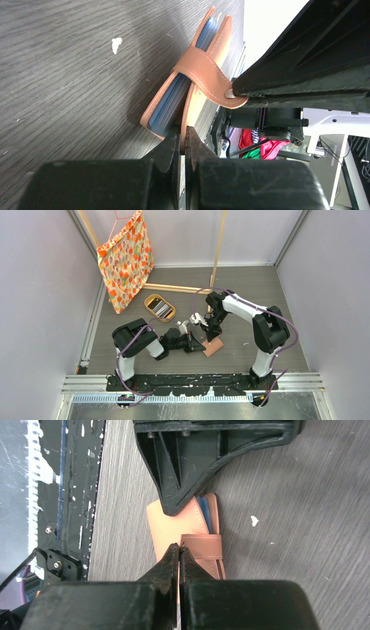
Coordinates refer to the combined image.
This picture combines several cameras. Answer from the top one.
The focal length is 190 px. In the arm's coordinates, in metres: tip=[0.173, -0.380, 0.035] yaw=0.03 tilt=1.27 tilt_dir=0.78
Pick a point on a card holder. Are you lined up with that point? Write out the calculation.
Card holder: at (195, 105)
Spot straight below the gripper: (157, 125)
Error right in the image ≈ 0.003 m
Error up in the image ≈ 0.019 m
Image right, in the arm's axes = (cos(yaw), sin(yaw)) = (cos(0.03), sin(0.03)) = (1.000, 0.030)
Image up, in the arm's axes = (-sin(yaw), cos(yaw)) = (-0.030, 1.000)
Move = error right · image right + error up · image up = 0.003 · (1.000, 0.030) + 0.019 · (-0.030, 1.000) = (0.002, 0.019) m
Target = tip + move = (0.173, -0.380) + (0.002, 0.019) = (0.175, -0.361) m
Distance to move = √(0.002² + 0.019²) = 0.019 m
Lined up (within 0.02 m)? 0.019 < 0.02, so yes
